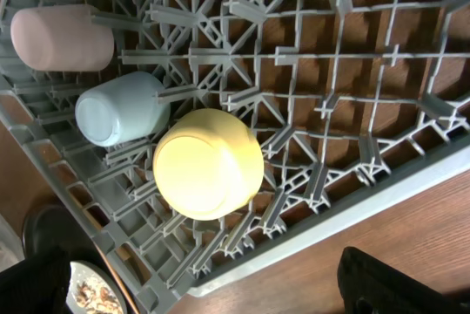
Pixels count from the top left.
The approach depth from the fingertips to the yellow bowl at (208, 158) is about 0.164 meters.
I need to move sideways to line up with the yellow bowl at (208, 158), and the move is 0.004 meters right.
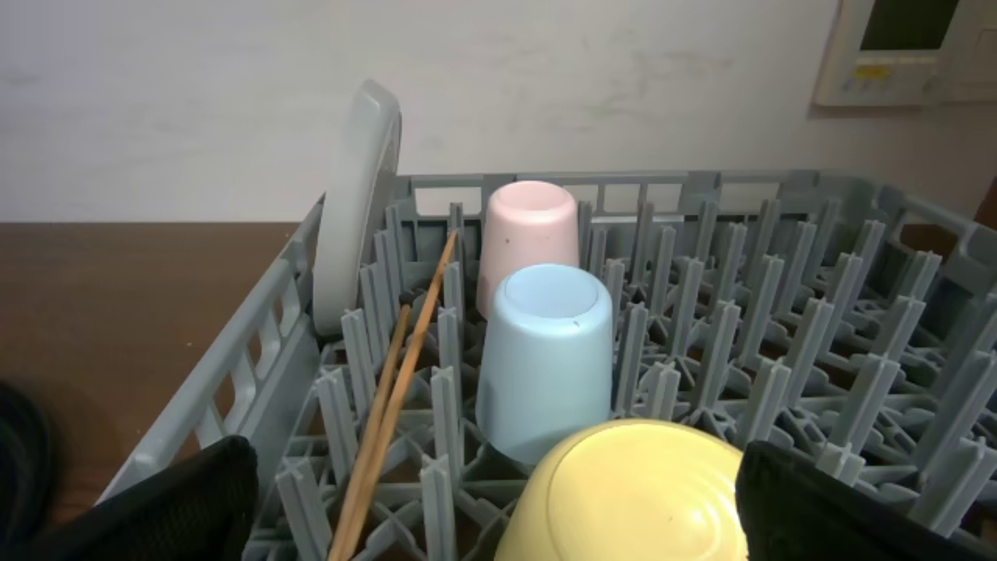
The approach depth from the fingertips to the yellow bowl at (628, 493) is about 0.054 meters.
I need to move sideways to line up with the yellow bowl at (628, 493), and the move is 0.046 meters right.
